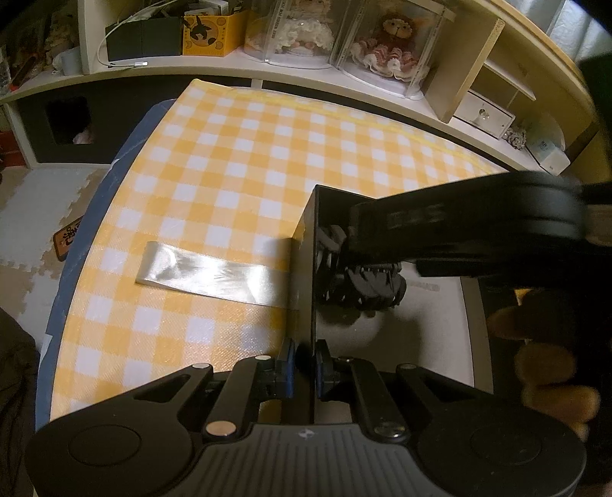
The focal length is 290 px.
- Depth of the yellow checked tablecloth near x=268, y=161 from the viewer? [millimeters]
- about 272 mm
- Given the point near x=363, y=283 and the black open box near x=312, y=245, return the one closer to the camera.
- the black open box
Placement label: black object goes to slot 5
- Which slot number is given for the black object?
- Slot 5
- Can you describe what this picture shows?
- A black gripper is held over a table with a checked cloth, next to a dark open-topped container with a black object inside, and shelves with dolls in clear cases stand behind.
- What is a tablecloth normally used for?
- Covering and protecting a table
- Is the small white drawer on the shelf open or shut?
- Shut
